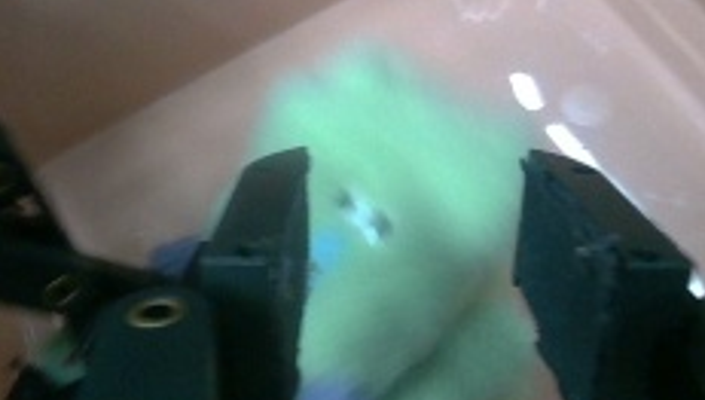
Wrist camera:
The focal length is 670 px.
What is the depth value of point column 215, row 44? That's 9 inches.
Depth to point column 614, row 319, please. The depth is 3 inches.
Please tell me the depth of point column 105, row 163 as seen from the camera. About 9 inches from the camera.
ok so point column 645, row 74 and point column 184, row 346, which one is further away from the camera in this shot Point column 645, row 74 is further away.
From the camera, how far is point column 697, row 331? Roughly 3 inches.
